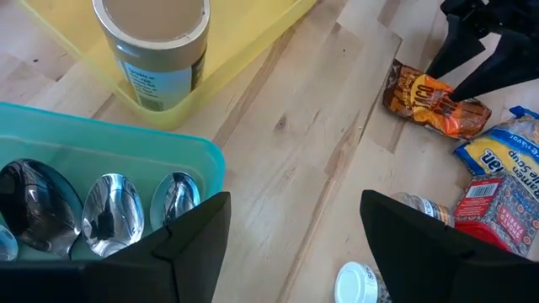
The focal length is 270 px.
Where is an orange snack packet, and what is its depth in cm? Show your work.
Location: (416, 99)
Opposite edges: (387, 82), (481, 129)
Apparent size = sqrt((481 - 387)^2 + (129 - 82)^2) = 105 px
Real size ≈ 12.6 cm
Distance from the camera = focal length * real size / apparent size = 270 * 12.6 / 105 = 32.4 cm
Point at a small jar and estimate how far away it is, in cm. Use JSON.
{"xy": [433, 207], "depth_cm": 25.6}
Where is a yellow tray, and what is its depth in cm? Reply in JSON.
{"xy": [249, 22], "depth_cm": 29.1}
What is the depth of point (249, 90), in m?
0.272
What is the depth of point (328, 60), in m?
0.310
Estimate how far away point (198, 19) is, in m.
0.149
